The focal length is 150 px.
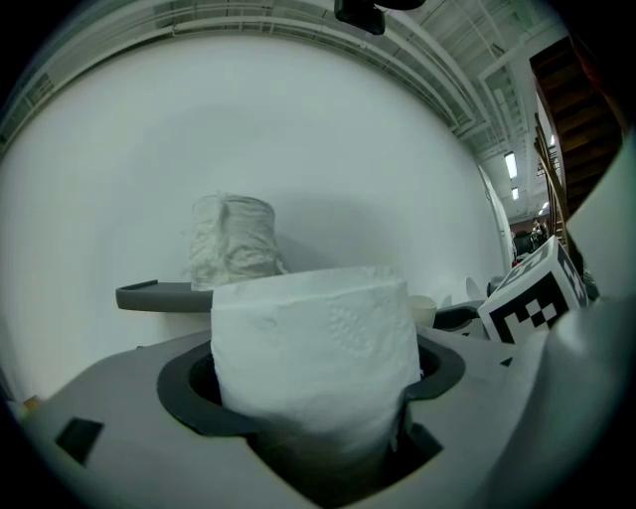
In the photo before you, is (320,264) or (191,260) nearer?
(191,260)

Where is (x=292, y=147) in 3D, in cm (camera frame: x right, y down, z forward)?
(-5.2, -21.7, 27.0)

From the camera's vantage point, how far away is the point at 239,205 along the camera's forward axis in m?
0.131

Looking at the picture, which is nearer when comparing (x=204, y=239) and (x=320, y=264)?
(x=204, y=239)

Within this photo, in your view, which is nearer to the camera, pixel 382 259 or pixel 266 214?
pixel 266 214

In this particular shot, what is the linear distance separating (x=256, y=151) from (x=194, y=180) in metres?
0.125

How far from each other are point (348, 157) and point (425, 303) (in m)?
0.341

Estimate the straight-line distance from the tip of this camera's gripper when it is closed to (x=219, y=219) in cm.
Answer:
12.9

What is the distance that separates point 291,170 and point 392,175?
0.967 feet

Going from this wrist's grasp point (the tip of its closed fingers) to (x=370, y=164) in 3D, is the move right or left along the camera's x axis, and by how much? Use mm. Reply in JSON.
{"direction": "right", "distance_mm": 129}

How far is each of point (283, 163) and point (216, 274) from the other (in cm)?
23.9

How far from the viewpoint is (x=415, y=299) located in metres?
0.172

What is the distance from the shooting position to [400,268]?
333 mm

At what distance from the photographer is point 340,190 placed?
0.973ft

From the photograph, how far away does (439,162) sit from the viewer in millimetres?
604

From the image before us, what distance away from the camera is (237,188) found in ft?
0.734

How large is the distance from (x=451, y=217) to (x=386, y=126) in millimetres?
469

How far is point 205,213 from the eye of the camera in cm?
12.4

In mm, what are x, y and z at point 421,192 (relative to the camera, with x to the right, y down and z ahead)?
(359, -209, 437)

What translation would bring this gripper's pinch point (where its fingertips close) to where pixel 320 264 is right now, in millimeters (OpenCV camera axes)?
(-3, -32, 153)

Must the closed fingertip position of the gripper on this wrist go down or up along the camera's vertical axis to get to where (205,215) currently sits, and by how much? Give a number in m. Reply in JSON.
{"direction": "up", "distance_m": 0.090}

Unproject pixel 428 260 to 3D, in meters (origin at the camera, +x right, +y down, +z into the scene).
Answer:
(0.331, 0.024, 0.389)

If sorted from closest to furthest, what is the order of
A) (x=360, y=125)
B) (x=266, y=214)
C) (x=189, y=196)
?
1. (x=266, y=214)
2. (x=189, y=196)
3. (x=360, y=125)

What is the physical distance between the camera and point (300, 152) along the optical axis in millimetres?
275

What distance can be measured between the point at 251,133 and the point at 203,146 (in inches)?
3.89

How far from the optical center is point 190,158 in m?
0.195

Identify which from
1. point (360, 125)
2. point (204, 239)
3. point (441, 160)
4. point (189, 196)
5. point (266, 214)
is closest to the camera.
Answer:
point (204, 239)
